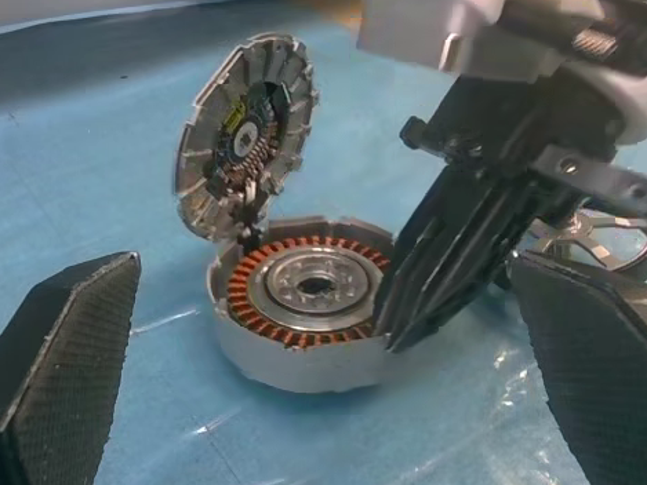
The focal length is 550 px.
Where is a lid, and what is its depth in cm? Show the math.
Pixel: (244, 134)
Opposite edges: (216, 238), (273, 34)
Size in pixels = √((273 - 216)² + (238 - 34)²) = 212 px
True size ≈ 8.5 cm
Distance from the camera = focal length × true size / size in pixels = 550 × 8.5 / 212 = 22.1 cm
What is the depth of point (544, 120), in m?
0.168
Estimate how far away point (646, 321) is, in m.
0.068
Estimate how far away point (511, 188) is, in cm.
17.6
